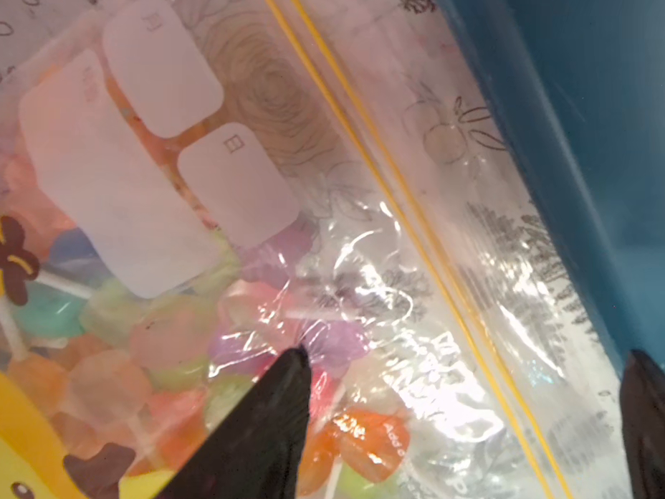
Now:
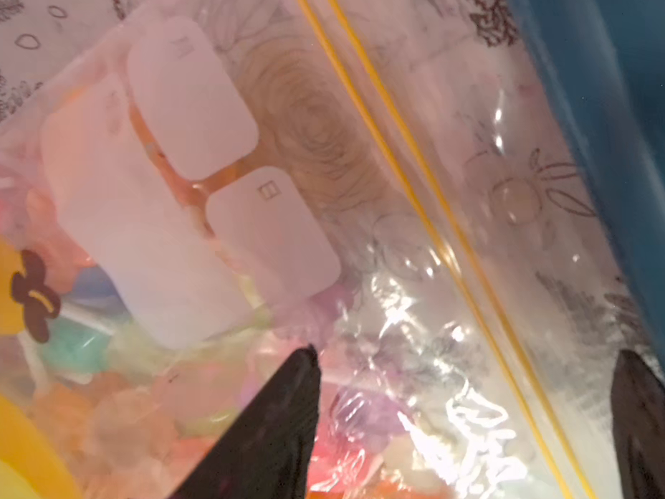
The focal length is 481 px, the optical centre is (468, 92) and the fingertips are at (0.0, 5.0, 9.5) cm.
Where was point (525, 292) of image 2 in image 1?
[456, 221]
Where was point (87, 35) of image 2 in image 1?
[60, 20]
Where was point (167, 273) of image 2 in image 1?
[141, 228]
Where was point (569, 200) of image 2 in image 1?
[486, 138]
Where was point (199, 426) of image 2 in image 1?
[173, 378]
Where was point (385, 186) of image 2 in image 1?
[335, 138]
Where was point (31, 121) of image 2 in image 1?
[7, 100]
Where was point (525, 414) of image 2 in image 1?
[463, 329]
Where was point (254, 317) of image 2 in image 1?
[223, 260]
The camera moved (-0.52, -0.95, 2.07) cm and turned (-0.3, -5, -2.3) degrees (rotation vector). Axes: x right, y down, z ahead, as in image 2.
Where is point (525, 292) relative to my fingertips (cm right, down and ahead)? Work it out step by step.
In image 1: (456, 221)
Lens distortion: small
Without the rotation = (456, 221) rotated by (0.3, 5, 2.3) degrees = (493, 219)
Parallax in y = 219 − 292 = -73 px
Pixels from centre = 219 − 92 = 127 px
Depth = (focal length × move down − pixels from centre × move ahead) ÷ parallax = (481 × (-0.95) − 127 × 2.07) ÷ (-73) = (-456.95 − 262.89) ÷ (-73) = -719.84 ÷ (-73) = 9.9 cm
Right of the camera ≈ 1.2 cm
Down from the camera ≈ 3.8 cm
From the fingertips = (right, down, depth) − fingertips = (1.2, 3.8, 9.9) − (0.0, 5.0, 9.5) = (1.2, -1.2, 0.4) cm
Would closing now pinch that exact spot? maybe
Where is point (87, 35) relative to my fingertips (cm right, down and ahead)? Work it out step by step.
In image 1: (60, 20)
Lens distortion: small
Without the rotation = (60, 20) rotated by (0.3, 5, 2.3) degrees = (130, 8)
Parallax in x = 130 − 87 = 43 px
Pixels from centre = 130 − 468 = -338 px
Depth = (focal length × move right − pixels from centre × move ahead) ÷ parallax = (481 × (-0.52) − (-338) × 2.07) ÷ 43 = (-250.12 − (-699.66)) ÷ 43 = 449.54 ÷ 43 = 10.5 cm
Right of the camera = (x − centre x) × depth ÷ focal length = (87 − 468) × 10.5 ÷ 481 = -8.3 cm
Down from the camera = (y − centre y) × depth ÷ focal length = (35 − 92) × 10.5 ÷ 481 = -1.2 cm
From the fingertips = (right, down, depth) − fingertips = (-8.3, -1.2, 10.5) − (0.0, 5.0, 9.5) = (-8.3, -6.2, 1.0) cm
Would closing now pinch that exact spot? no
